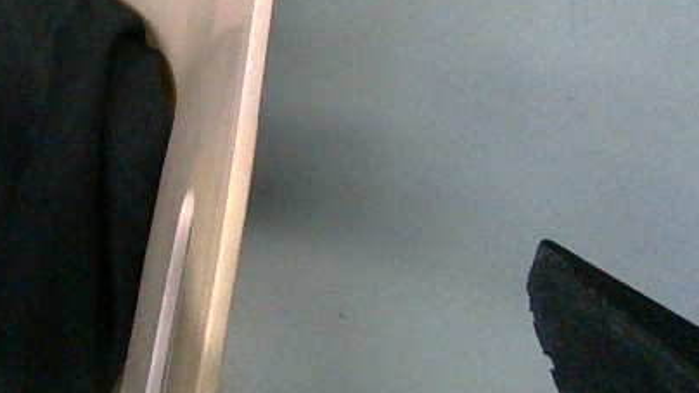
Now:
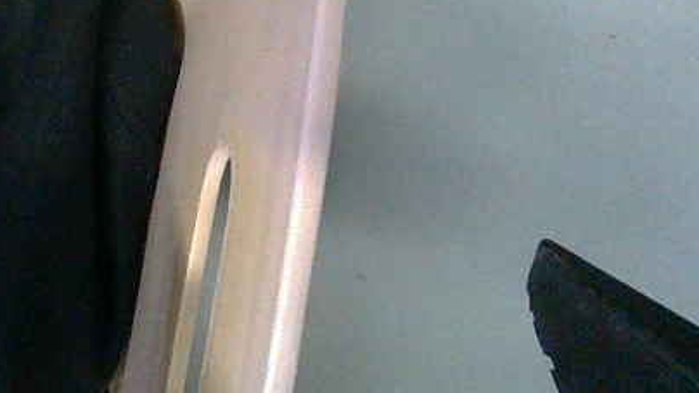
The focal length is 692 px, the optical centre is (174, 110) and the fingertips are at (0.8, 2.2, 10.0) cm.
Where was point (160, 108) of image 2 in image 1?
[154, 158]
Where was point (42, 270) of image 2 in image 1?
[52, 297]
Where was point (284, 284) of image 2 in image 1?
[216, 285]
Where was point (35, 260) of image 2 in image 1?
[46, 288]
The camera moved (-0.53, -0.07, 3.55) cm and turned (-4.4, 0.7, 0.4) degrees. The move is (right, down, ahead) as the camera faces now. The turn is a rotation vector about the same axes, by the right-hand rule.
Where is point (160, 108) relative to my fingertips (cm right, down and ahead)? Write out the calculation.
In image 1: (154, 158)
Lens distortion: small
Without the rotation = (154, 158) rotated by (4.4, -0.7, -0.4) degrees = (146, 105)
Parallax in x = 146 - 160 = -14 px
Pixels from centre = 146 - 174 = -28 px
Depth = (focal length * move right - pixels from centre * move ahead) / parallax = (692 * (-0.53) - (-28) * 3.55) / (-14) = (-366.76 - (-99.4)) / (-14) = -267.36 / (-14) = 19.1 cm
Right of the camera = (x - centre x) * depth / focal length = (160 - 174) * 19.1 / 692 = -0.4 cm
Down from the camera = (y - centre y) * depth / focal length = (108 - 110) * 19.1 / 692 = -0.1 cm
Offset = (right, down, depth) - fingertips = (-0.4, -0.1, 19.1) - (0.8, 2.2, 10.0) = (-1.2, -2.3, 9.1) cm
Between the fingers? no
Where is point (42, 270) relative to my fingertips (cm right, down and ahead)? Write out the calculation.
In image 1: (52, 297)
Lens distortion: small
Without the rotation = (52, 297) rotated by (4.4, -0.7, -0.4) degrees = (47, 242)
Parallax in y = 242 - 270 = -28 px
Pixels from centre = 242 - 110 = 132 px
Depth = (focal length * move down - pixels from centre * move ahead) / parallax = (692 * (-0.07) - 132 * 3.55) / (-28) = (-48.44 - 468.6) / (-28) = -517.04 / (-28) = 18.5 cm
Right of the camera = (x - centre x) * depth / focal length = (42 - 174) * 18.5 / 692 = -3.5 cm
Down from the camera = (y - centre y) * depth / focal length = (270 - 110) * 18.5 / 692 = 4.3 cm
Offset = (right, down, depth) - fingertips = (-3.5, 4.3, 18.5) - (0.8, 2.2, 10.0) = (-4.3, 2.1, 8.5) cm
Between the fingers? no
